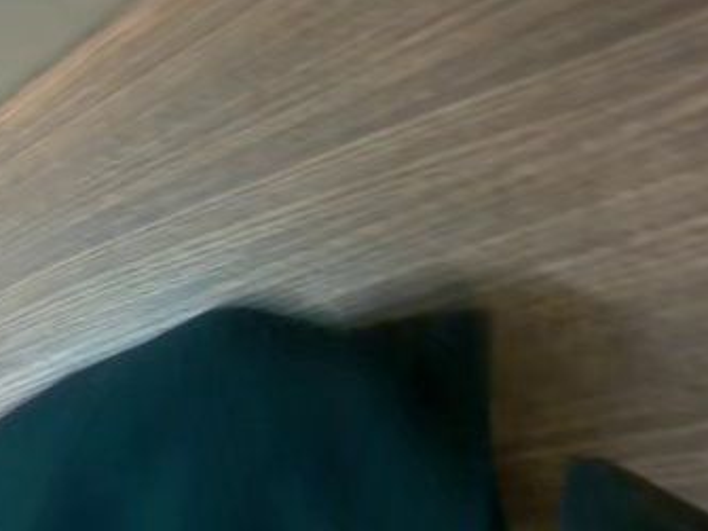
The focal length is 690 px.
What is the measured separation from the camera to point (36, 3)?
0.254 meters

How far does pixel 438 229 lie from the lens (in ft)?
0.653

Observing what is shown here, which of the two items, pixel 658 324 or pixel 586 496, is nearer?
pixel 586 496

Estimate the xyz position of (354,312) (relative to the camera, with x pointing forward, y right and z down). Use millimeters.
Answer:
(206, -1, 14)

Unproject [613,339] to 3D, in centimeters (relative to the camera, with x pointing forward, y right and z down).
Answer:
(17.3, 6.0, 1.7)

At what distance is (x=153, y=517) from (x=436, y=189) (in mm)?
141

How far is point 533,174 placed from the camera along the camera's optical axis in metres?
0.189

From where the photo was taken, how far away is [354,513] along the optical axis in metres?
0.194

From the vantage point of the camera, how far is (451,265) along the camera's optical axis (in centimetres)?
19.5

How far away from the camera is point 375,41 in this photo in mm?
219

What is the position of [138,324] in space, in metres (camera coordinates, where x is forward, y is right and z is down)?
(0.247, -0.080, 0.022)

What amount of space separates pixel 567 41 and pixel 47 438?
0.741ft

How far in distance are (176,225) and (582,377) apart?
14.5cm

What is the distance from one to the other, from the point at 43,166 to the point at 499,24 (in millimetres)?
204

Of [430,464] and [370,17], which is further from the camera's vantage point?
[370,17]

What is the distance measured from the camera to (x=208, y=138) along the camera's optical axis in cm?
24.6

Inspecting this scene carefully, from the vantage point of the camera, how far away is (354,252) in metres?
0.210

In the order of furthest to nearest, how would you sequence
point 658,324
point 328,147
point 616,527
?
point 328,147 > point 658,324 > point 616,527

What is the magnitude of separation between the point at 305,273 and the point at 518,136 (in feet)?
0.244

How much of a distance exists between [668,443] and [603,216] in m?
0.054

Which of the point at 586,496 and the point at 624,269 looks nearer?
the point at 586,496

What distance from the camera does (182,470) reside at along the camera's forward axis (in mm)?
222

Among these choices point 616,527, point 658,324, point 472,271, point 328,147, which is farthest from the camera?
point 328,147
